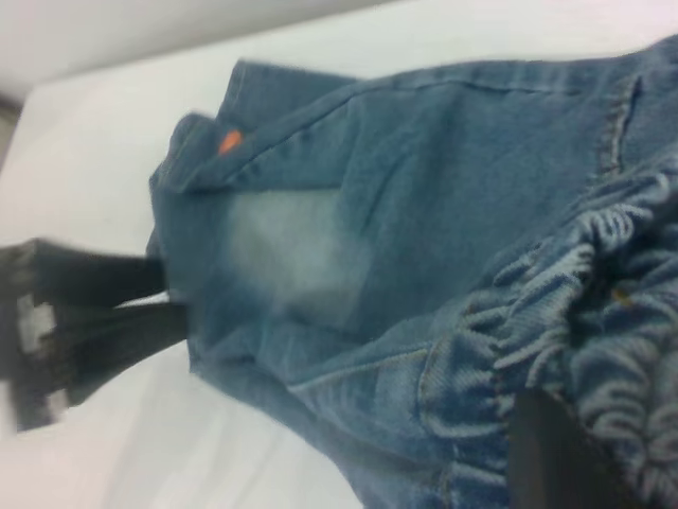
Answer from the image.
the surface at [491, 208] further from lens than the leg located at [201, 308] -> nope
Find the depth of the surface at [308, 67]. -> 0.456 m
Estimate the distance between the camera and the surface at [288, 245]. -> 0.396 m
